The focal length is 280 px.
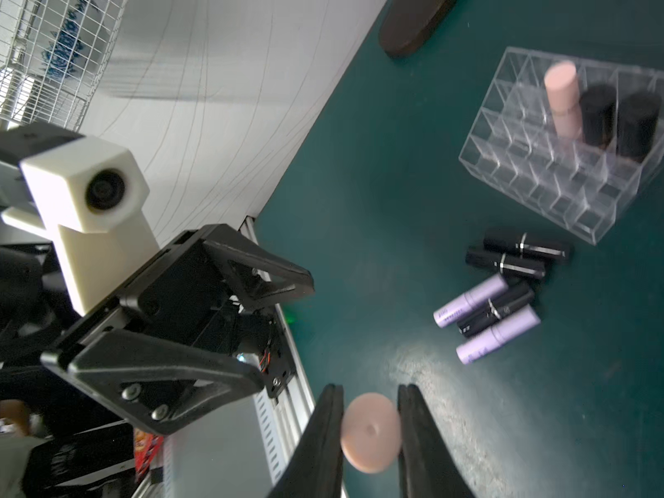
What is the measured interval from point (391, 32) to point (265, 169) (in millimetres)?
368

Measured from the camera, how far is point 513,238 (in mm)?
260

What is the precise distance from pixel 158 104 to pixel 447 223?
1.755ft

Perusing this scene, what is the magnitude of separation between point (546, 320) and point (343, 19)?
595 millimetres

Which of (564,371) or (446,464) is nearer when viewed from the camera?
(446,464)

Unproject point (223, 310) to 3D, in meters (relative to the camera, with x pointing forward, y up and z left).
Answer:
(0.204, -0.039, 0.072)

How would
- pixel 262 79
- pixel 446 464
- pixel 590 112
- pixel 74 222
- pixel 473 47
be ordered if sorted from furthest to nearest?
pixel 262 79
pixel 473 47
pixel 590 112
pixel 74 222
pixel 446 464

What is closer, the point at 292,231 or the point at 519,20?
the point at 519,20

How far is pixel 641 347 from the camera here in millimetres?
188

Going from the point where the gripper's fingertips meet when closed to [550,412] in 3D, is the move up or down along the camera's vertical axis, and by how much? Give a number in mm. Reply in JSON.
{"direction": "down", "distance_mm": 81}

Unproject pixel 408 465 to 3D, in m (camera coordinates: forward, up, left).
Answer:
(0.065, -0.047, -0.018)

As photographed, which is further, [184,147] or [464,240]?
[184,147]

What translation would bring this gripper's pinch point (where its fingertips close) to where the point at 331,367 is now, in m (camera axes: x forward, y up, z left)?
(0.313, -0.110, 0.010)

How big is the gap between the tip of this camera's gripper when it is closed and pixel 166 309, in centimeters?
13.1

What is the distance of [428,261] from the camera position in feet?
1.109

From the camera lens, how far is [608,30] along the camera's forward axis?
250 millimetres

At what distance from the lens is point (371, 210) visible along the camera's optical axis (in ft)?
1.413

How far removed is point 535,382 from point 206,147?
2.115 feet

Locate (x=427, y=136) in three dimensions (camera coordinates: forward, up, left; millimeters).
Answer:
(387, 152, -140)

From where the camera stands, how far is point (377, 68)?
0.513 meters

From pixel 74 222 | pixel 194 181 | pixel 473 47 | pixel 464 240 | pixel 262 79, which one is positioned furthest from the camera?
pixel 194 181

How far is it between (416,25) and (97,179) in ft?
1.601

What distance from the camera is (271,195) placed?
719mm

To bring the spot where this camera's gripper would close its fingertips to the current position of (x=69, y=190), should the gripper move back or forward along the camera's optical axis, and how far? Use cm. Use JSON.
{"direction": "forward", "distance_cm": 4.0}

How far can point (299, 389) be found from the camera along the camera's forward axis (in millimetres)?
443

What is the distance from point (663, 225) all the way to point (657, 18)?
19.3 cm

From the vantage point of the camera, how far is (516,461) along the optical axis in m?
0.229
